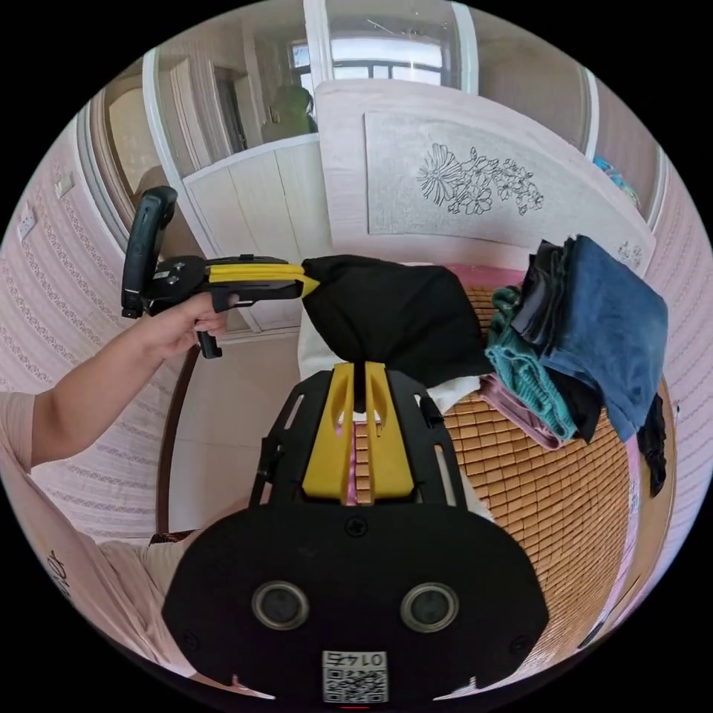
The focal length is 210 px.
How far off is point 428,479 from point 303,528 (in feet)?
0.135

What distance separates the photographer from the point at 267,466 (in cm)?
6.4

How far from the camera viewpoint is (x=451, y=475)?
0.200 feet

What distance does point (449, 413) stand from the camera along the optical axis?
1.040 ft

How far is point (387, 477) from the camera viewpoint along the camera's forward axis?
0.203 feet

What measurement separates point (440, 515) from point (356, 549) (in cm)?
2.4

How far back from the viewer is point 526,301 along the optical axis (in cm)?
22.8

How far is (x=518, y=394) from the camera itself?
0.876ft

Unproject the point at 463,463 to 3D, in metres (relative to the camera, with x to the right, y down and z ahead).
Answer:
(0.167, 0.149, 0.272)

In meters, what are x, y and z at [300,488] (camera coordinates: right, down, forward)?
(-0.017, 0.040, 0.059)

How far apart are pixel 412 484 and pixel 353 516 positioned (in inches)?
0.90

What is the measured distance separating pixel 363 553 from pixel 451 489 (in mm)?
35

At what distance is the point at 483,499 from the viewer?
0.238m

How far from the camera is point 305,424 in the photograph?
0.260ft

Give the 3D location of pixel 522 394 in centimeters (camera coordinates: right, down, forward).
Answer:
(26.3, 4.7, 26.2)

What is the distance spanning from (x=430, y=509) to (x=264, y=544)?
4.5cm

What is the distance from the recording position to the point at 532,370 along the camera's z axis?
9.52 inches

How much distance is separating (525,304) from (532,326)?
32 mm
